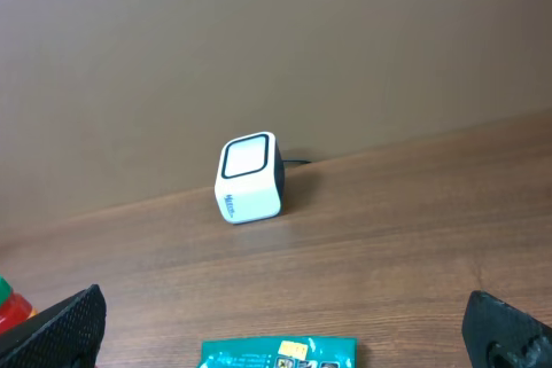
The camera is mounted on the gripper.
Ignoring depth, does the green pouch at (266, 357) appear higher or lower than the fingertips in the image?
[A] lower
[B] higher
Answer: A
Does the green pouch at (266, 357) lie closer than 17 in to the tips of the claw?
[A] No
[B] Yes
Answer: B
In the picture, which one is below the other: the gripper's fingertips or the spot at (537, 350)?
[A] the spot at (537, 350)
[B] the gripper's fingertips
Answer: A
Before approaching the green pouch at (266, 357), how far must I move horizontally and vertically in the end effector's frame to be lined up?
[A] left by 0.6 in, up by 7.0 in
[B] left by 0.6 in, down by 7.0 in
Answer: B
